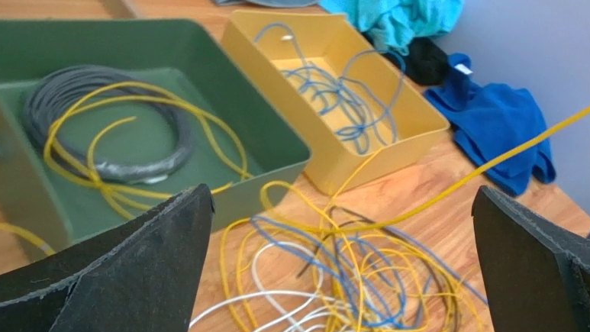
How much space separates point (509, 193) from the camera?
614 millimetres

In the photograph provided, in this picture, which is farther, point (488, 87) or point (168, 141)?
point (488, 87)

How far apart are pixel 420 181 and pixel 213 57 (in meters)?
0.260

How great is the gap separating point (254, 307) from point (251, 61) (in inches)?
9.40

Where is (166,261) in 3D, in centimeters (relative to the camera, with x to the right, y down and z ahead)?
(-2.8, 2.1, 11.5)

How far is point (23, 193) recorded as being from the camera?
0.289 metres

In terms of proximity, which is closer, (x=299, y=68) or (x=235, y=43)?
(x=235, y=43)

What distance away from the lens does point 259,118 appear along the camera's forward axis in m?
0.430

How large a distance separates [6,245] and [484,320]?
0.371 m

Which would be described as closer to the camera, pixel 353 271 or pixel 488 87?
pixel 353 271

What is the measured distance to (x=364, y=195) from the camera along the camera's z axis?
48.6 cm

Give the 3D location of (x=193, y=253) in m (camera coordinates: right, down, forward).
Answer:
(-0.026, 0.023, 0.136)

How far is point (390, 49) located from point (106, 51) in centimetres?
43.9

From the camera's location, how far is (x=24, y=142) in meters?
0.278

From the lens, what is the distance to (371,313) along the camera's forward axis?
1.216 ft

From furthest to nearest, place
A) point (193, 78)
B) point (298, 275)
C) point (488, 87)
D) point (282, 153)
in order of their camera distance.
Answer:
1. point (488, 87)
2. point (193, 78)
3. point (282, 153)
4. point (298, 275)

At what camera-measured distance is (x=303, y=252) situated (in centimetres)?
40.2

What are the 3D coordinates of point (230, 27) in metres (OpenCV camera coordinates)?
(-0.063, -0.137, 0.490)

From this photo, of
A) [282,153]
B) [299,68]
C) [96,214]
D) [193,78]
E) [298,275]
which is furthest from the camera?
[299,68]

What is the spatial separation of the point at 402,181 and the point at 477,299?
0.144 metres

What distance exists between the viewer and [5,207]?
315mm

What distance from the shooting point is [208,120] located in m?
0.462
